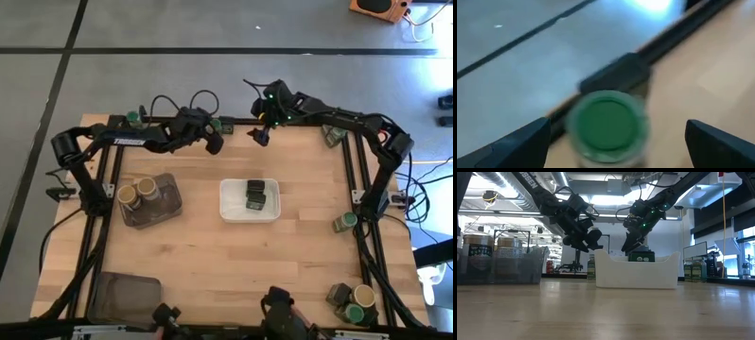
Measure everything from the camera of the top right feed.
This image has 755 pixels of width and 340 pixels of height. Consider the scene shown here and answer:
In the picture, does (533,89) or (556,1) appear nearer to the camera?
(533,89)

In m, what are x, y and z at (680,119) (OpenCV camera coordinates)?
(0.079, 0.038, 0.243)

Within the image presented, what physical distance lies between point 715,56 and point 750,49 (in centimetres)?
4.9

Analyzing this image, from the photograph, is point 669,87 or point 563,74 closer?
point 669,87

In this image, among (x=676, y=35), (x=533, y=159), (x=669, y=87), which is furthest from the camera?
(x=676, y=35)

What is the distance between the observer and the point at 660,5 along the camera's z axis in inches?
72.77

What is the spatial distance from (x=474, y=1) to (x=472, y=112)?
4.155 ft

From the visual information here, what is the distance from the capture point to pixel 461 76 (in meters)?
1.450

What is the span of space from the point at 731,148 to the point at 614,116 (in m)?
0.063

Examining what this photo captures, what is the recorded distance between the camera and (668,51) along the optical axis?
307 mm

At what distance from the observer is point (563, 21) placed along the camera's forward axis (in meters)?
1.749

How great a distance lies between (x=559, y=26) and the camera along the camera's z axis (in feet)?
5.634

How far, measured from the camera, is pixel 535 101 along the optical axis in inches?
49.57

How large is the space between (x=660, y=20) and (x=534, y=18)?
98.1 centimetres

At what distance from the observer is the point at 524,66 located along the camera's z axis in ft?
4.774

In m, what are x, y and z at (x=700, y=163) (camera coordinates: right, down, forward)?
(0.039, 0.032, 0.093)

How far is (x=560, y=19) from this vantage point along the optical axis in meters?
1.771

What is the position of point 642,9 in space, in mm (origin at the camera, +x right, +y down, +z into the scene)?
(284, -593, 1830)

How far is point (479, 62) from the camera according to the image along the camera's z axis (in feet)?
4.966

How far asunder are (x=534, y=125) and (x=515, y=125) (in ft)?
3.846

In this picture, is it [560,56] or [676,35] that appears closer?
[676,35]

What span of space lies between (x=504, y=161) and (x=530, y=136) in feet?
0.061

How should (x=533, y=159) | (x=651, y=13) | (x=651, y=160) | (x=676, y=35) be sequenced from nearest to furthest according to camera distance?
(x=533, y=159), (x=651, y=160), (x=676, y=35), (x=651, y=13)
